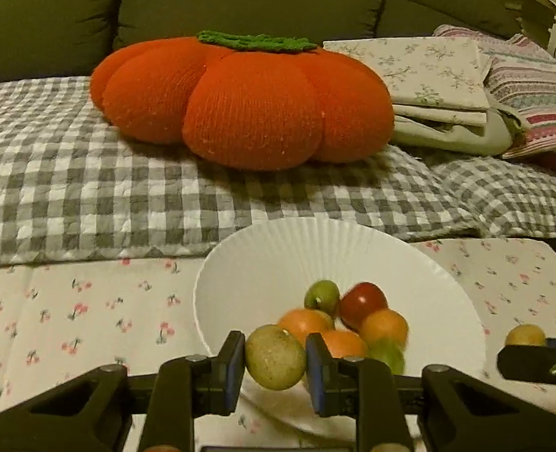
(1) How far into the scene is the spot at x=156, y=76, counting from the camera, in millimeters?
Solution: approximately 323 millimeters
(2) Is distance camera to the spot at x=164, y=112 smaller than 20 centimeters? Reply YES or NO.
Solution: NO
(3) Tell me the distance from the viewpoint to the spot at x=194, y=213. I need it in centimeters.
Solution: approximately 33.3 centimeters
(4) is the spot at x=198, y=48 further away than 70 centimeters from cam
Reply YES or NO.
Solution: NO
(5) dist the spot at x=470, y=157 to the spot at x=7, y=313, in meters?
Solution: approximately 0.642 meters
